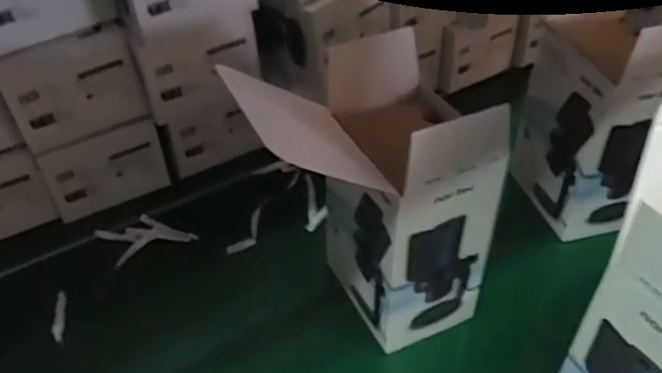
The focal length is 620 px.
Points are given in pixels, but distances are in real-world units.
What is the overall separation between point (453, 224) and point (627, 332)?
18.3 centimetres

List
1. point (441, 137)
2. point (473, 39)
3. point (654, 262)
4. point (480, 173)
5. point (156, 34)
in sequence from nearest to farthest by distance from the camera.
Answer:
point (654, 262) → point (441, 137) → point (480, 173) → point (156, 34) → point (473, 39)

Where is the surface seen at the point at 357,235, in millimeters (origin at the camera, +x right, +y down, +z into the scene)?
(28, 52, 657)

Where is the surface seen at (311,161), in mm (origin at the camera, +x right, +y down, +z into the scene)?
(-16, -20, 498)

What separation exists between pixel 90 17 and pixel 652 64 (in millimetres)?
652

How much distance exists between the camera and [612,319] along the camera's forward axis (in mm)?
476

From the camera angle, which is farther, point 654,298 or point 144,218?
point 144,218

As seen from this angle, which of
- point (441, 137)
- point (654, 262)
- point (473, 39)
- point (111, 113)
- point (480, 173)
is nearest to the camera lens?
point (654, 262)

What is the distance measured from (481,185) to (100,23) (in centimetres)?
51.7

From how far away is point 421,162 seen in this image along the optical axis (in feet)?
1.677

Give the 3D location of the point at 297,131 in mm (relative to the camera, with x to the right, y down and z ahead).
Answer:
(-27, -45, 512)

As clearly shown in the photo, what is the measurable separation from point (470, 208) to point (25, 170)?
0.579 meters

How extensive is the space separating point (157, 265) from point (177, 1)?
333 mm

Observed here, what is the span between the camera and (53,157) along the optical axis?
0.821 m

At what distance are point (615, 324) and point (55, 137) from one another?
0.683 metres

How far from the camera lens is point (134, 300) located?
77.3cm

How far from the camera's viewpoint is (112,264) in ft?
2.601

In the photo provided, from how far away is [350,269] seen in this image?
71.6 centimetres

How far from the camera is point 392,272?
599 millimetres

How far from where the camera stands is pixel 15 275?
76.8 cm

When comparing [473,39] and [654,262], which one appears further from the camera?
[473,39]

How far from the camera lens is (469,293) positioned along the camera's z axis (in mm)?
690
